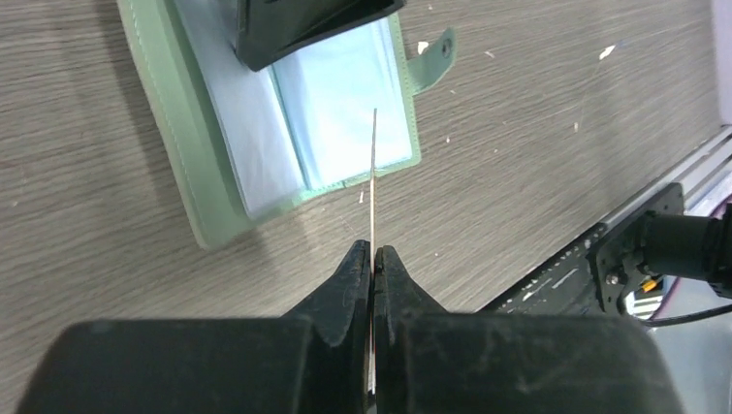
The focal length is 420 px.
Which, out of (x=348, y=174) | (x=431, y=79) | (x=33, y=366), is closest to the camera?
(x=33, y=366)

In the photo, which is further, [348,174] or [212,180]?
[348,174]

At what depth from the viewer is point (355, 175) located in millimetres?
234

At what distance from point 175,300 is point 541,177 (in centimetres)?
28.3

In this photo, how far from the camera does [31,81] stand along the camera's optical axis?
163 mm

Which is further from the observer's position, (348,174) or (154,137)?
(348,174)

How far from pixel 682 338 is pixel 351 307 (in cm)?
60.3

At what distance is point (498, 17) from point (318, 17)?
0.191 metres

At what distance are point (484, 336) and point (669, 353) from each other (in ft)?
1.979

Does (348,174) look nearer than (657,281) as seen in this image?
Yes

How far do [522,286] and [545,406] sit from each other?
1.086 ft

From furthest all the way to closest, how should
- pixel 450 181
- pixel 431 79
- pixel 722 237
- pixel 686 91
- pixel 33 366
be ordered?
1. pixel 686 91
2. pixel 722 237
3. pixel 450 181
4. pixel 431 79
5. pixel 33 366

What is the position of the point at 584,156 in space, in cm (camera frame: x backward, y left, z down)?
(-37.4, -19.9, -4.6)

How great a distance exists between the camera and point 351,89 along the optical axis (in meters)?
0.226

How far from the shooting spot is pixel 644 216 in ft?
1.381

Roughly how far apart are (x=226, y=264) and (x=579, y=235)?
1.056 ft

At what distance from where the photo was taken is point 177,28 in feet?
0.549

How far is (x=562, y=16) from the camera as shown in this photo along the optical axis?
1.132 ft

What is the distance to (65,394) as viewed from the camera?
31 millimetres

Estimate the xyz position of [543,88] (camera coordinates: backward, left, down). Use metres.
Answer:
(-0.337, -0.146, -0.097)

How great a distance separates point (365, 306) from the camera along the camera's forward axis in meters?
0.088

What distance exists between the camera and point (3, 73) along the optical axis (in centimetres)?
15.8

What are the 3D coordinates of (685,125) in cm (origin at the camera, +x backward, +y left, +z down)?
(-49.3, -39.0, -9.9)
